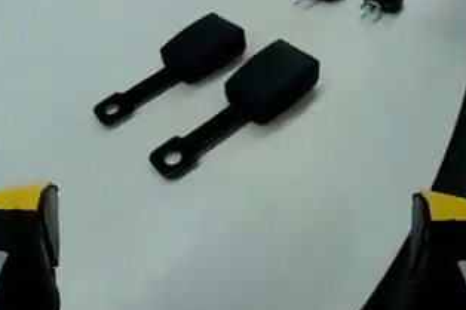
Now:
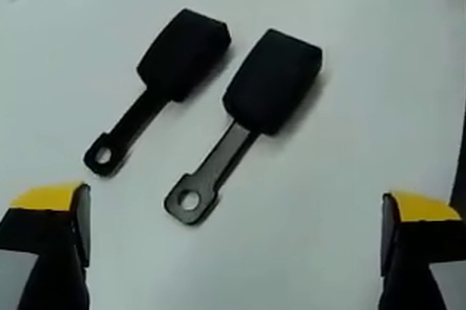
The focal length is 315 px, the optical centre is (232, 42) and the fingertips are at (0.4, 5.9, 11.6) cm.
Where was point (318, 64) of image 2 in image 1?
[315, 73]
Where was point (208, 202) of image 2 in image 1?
[189, 163]
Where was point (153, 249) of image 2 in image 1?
[133, 192]
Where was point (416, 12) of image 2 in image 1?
[421, 55]
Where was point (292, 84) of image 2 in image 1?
[288, 85]
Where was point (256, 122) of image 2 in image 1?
[249, 110]
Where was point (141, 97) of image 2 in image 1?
[158, 72]
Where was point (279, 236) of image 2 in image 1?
[246, 205]
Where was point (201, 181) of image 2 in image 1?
[187, 145]
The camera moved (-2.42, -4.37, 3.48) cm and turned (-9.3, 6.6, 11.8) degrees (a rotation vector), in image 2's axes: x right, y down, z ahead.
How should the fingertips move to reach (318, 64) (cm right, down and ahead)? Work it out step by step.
In image 1: (315, 73)
Lens distortion: small
Without the rotation = (315, 73) rotated by (9.3, -6.6, -11.8) degrees = (277, 8)
Disparity in y = 8 − 64 = -56 px
Pixels from centre = 8 − 42 = -34 px
Depth = (focal length × move down − pixels from centre × move ahead) ÷ disparity = (315 × (-4.37) − (-34) × 3.48) ÷ (-56) = (-1376.55 − (-118.32)) ÷ (-56) = -1258.23 ÷ (-56) = 22.5 cm
Right of the camera ≈ 6.3 cm
Down from the camera ≈ 1.6 cm
From the fingertips = (right, down, depth) − fingertips = (6.3, 1.6, 22.5) − (0.4, 5.9, 11.6) = (5.9, -4.3, 10.9) cm
Would closing now pinch that exact spot? no
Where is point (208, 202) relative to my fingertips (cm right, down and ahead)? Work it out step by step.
In image 1: (189, 163)
Lens distortion: too large to triangulate
Depth by eye ≈ 17.8 cm
Right of the camera ≈ -1.5 cm
Down from the camera ≈ 10.0 cm
From the fingertips = (right, down, depth) − fingertips = (-1.5, 10.0, 17.8) − (0.4, 5.9, 11.6) = (-1.9, 4.1, 6.2) cm
Would closing now pinch that exact spot? no
